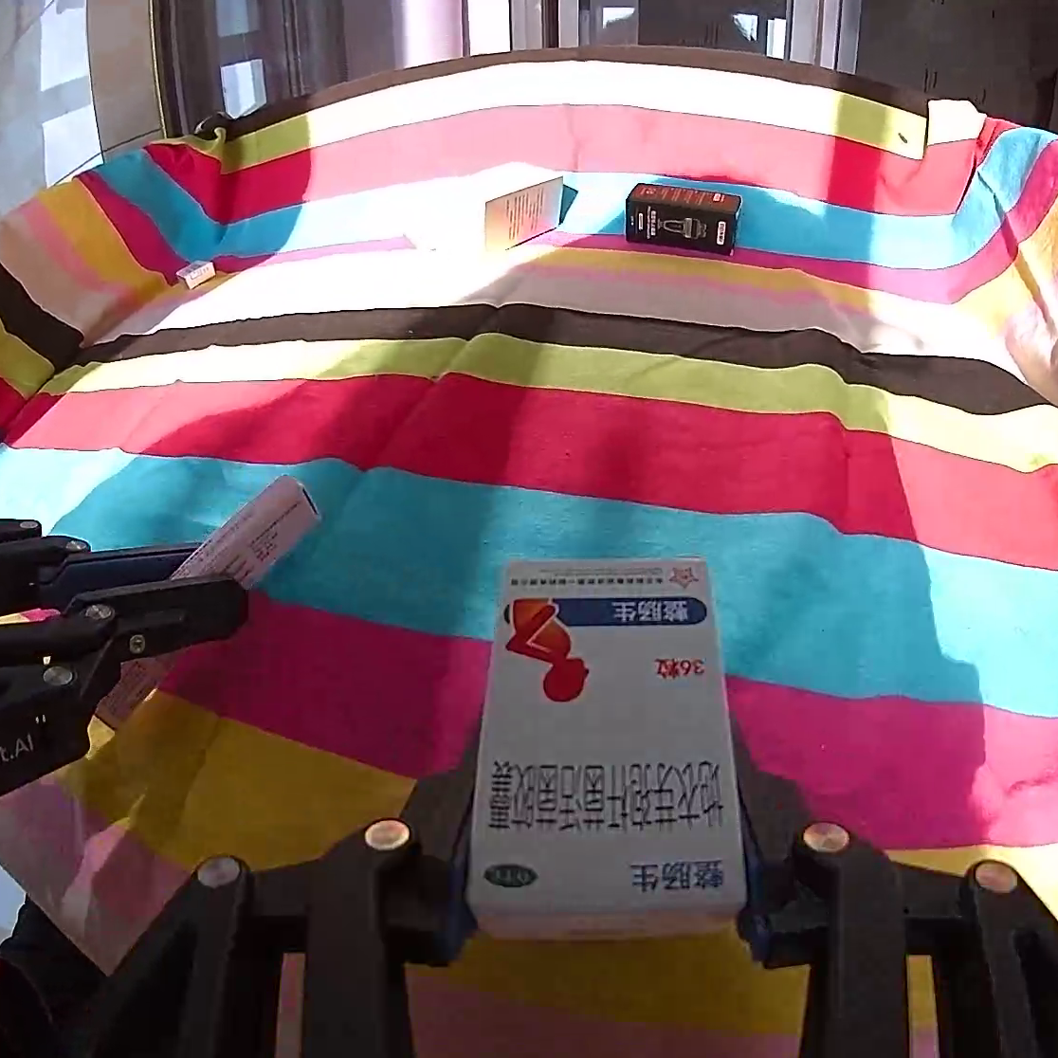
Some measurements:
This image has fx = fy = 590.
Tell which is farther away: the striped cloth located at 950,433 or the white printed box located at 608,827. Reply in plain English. Comparing how far the striped cloth located at 950,433 and the white printed box located at 608,827 are from the camera, the farther is the striped cloth.
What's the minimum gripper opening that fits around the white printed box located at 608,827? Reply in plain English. The real-world width of the white printed box located at 608,827 is close to 4.0 centimeters.
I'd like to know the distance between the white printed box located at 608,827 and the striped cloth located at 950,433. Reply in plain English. The direct distance between the white printed box located at 608,827 and the striped cloth located at 950,433 works out to 22.2 centimeters.
